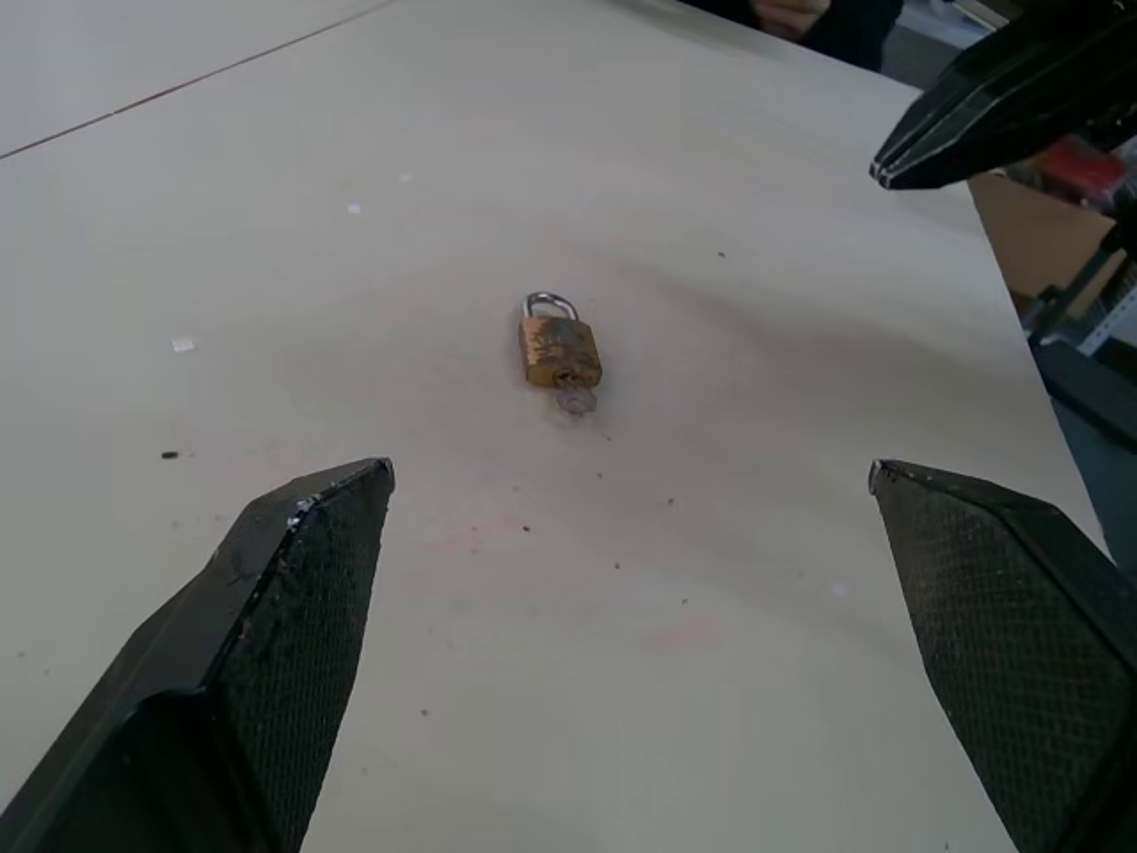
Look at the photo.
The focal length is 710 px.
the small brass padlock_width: 2.5 cm
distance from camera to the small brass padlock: 21.9 cm
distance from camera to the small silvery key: 21.8 cm
